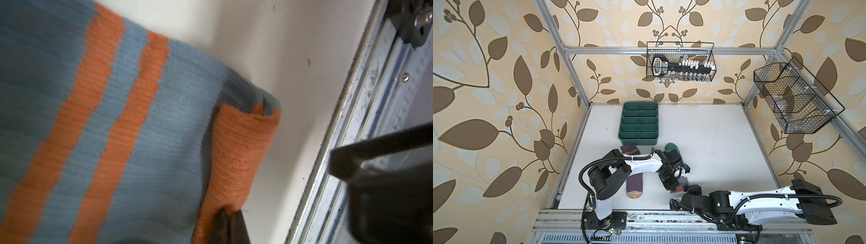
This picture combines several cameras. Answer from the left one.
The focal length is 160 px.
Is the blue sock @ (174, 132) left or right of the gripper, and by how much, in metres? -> 0.026 metres left
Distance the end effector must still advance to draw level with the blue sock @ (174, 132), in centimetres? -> 0.8 centimetres
